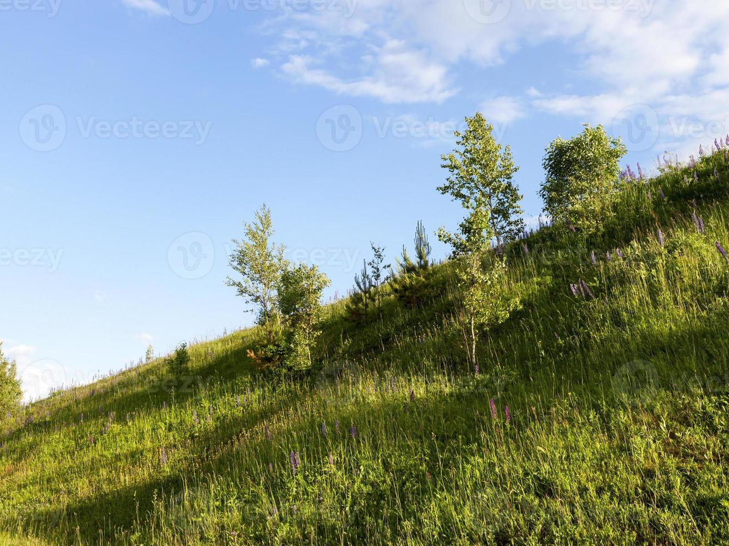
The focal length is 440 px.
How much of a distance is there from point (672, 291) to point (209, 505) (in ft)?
28.2

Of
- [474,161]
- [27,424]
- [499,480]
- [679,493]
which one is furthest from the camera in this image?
[27,424]

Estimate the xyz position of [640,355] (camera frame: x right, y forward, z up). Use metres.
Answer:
(4.20, 6.50, -1.25)

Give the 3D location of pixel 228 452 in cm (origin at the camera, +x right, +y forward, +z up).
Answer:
(-286, 932, -380)

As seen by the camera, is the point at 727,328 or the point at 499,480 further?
the point at 727,328

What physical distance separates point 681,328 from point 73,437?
17.1 m

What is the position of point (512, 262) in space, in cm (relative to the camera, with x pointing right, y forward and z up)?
(459, 1339, 32)

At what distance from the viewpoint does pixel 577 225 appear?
12341 mm

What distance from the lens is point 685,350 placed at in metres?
6.06

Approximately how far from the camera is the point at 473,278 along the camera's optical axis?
9.33 m

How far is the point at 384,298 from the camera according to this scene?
1620cm

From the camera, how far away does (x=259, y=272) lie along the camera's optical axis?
64.4ft

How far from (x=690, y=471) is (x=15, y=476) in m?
16.2

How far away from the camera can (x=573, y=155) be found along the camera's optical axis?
13577 mm

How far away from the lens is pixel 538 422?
218 inches

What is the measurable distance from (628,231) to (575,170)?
3.00 metres

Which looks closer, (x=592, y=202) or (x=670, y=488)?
(x=670, y=488)

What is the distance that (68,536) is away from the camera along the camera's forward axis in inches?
326

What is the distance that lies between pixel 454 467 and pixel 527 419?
4.29ft

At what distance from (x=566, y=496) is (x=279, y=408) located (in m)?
8.31

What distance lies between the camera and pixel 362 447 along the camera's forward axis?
661cm

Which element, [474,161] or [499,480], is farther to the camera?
[474,161]

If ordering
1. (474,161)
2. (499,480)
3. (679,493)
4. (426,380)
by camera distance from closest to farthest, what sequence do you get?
1. (679,493)
2. (499,480)
3. (426,380)
4. (474,161)
